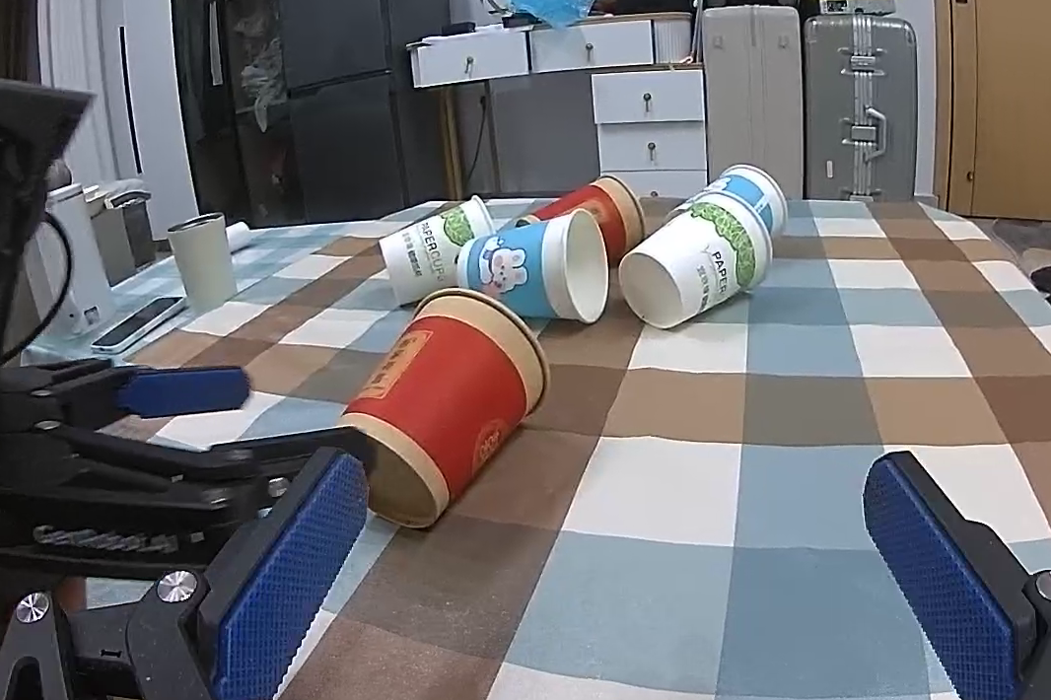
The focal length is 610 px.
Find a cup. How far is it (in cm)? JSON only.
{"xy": [464, 372], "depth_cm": 23.4}
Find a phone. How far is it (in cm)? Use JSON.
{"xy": [157, 309], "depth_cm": 73.0}
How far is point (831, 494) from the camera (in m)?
0.225
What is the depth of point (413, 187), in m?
2.150
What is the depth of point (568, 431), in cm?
28.5
